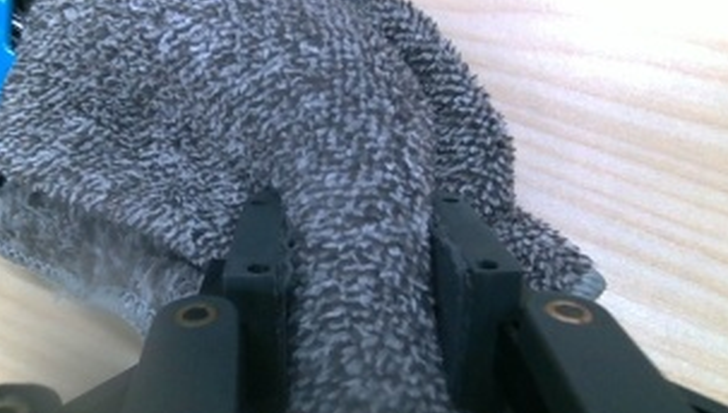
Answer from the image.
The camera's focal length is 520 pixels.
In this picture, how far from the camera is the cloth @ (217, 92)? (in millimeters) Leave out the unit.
94
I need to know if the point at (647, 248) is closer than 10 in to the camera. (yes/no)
yes
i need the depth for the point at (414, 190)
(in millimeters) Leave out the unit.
90
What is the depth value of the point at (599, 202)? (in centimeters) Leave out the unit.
14.5
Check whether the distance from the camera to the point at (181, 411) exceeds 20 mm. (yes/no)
yes
